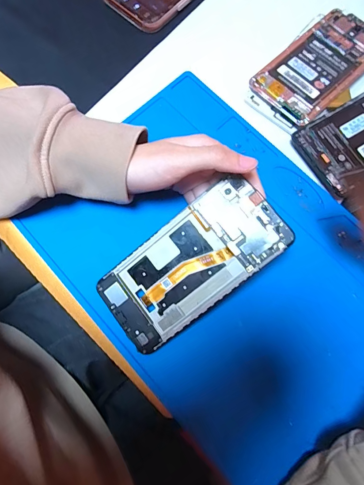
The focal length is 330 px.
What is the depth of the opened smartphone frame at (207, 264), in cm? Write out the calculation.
Endpoints: (114, 318), (267, 201)
True size ≈ 15.1 cm
Apparent size = √((267 − 114)² + (318 − 201)²) = 193 px
Distance from the camera = focal length × true size / apparent size = 330 × 15.1 / 193 = 25.8 cm
